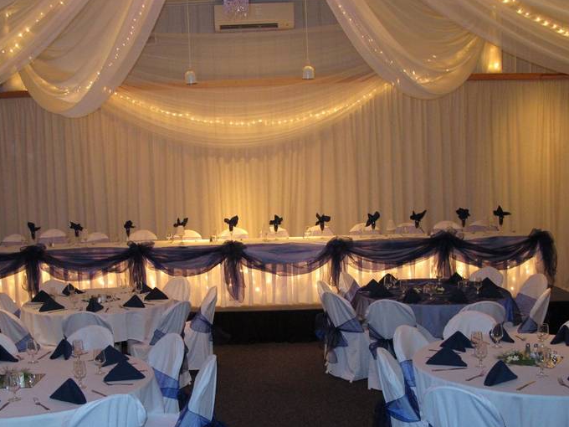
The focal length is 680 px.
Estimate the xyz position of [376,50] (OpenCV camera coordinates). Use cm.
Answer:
(67, -118, 502)

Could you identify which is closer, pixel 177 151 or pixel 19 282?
pixel 19 282

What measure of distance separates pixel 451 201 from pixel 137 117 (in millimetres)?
5137

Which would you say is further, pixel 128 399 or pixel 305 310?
pixel 305 310

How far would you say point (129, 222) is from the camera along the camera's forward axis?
9.35m

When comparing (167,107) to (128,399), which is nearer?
(128,399)

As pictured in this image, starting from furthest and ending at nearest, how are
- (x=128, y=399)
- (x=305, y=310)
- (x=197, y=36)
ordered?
(x=197, y=36) → (x=305, y=310) → (x=128, y=399)

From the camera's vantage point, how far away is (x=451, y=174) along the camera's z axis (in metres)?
11.1

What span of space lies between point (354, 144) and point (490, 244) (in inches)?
134

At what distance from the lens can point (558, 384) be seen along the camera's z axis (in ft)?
12.4

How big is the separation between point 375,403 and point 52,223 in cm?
712

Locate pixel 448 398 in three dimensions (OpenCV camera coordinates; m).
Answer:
(0.81, 0.91, 3.39)

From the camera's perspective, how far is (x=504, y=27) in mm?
4245

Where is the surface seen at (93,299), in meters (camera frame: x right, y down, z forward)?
(-1.71, 0.77, 5.98)

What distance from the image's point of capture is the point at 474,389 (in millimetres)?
3786

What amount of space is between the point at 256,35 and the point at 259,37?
6 centimetres

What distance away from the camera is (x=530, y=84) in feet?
36.1

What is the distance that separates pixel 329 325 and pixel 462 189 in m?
5.48

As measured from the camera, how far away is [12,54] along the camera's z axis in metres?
4.24

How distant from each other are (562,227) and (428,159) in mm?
2352

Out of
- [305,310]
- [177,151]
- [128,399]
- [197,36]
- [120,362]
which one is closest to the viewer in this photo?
[128,399]

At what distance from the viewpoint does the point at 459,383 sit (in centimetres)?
388

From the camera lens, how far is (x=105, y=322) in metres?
5.74
